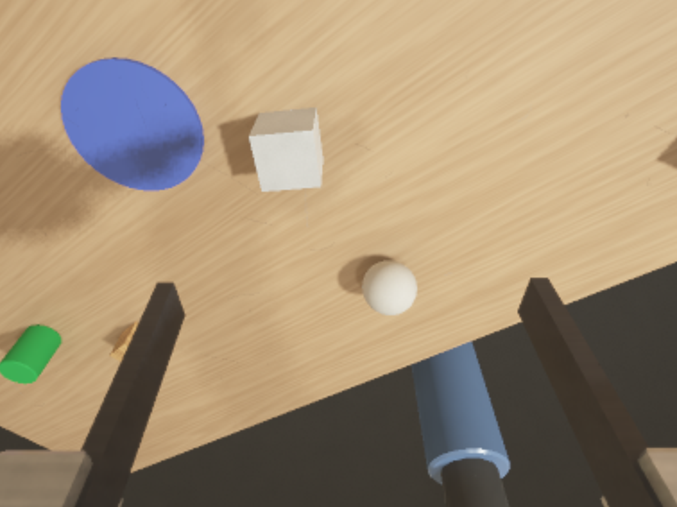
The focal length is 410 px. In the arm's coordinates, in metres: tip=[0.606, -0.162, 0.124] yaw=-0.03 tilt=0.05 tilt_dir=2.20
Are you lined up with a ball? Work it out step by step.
Ball: at (389, 287)
Going straight down, the gripper lands at: (345, 76)
Offset right in the image ≈ 0.031 m
Offset up in the image ≈ -0.133 m
Image right, in the arm's axes = (cos(yaw), sin(yaw)) = (cos(-0.03), sin(-0.03)) = (1.000, -0.030)
Image up, in the arm's axes = (-sin(yaw), cos(yaw)) = (0.030, 1.000)
Move = offset right × image right + offset up × image up = 0.031 × (1.000, -0.030) + (-0.133) × (0.030, 1.000) = (0.027, -0.134) m
Target = tip + move = (0.606, -0.162) + (0.027, -0.134) = (0.633, -0.296) m
Length of the move = √(0.027² + (-0.134)²) = 0.137 m
Lined up (within 0.02 m)? 0.137 ≥ 0.02, so no
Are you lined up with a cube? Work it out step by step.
Cube: at (287, 149)
Going straight down, the gripper lands at: (345, 76)
Offset right in the image ≈ -0.032 m
Offset up in the image ≈ -0.029 m
Image right, in the arm's axes = (cos(yaw), sin(yaw)) = (cos(-0.03), sin(-0.03)) = (1.000, -0.030)
Image up, in the arm's axes = (-sin(yaw), cos(yaw)) = (0.030, 1.000)
Move = offset right × image right + offset up × image up = -0.032 × (1.000, -0.030) + (-0.029) × (0.030, 1.000) = (-0.033, -0.028) m
Target = tip + move = (0.606, -0.162) + (-0.033, -0.028) = (0.573, -0.190) m
Length of the move = √((-0.033)² + (-0.028)²) = 0.043 m
Lined up (within 0.02 m)? 0.043 ≥ 0.02, so no
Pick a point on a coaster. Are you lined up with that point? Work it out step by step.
Coaster: at (133, 124)
Going straight down, the gripper lands at: (345, 76)
Offset right in the image ≈ -0.130 m
Offset up in the image ≈ -0.026 m
Image right, in the arm's axes = (cos(yaw), sin(yaw)) = (cos(-0.03), sin(-0.03)) = (1.000, -0.030)
Image up, in the arm's axes = (-sin(yaw), cos(yaw)) = (0.030, 1.000)
Move = offset right × image right + offset up × image up = -0.130 × (1.000, -0.030) + (-0.026) × (0.030, 1.000) = (-0.131, -0.022) m
Target = tip + move = (0.606, -0.162) + (-0.131, -0.022) = (0.475, -0.184) m
Length of the move = √((-0.131)² + (-0.022)²) = 0.133 m
Lined up (within 0.02 m)? 0.133 ≥ 0.02, so no
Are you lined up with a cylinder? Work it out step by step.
Cylinder: at (29, 353)
Going straight down, the gripper lands at: (345, 76)
Offset right in the image ≈ -0.268 m
Offset up in the image ≈ -0.219 m
Image right, in the arm's axes = (cos(yaw), sin(yaw)) = (cos(-0.03), sin(-0.03)) = (1.000, -0.030)
Image up, in the arm's axes = (-sin(yaw), cos(yaw)) = (0.030, 1.000)
Move = offset right × image right + offset up × image up = -0.268 × (1.000, -0.030) + (-0.219) × (0.030, 1.000) = (-0.275, -0.211) m
Target = tip + move = (0.606, -0.162) + (-0.275, -0.211) = (0.331, -0.373) m
Length of the move = √((-0.275)² + (-0.211)²) = 0.347 m
Lined up (within 0.02 m)? 0.347 ≥ 0.02, so no
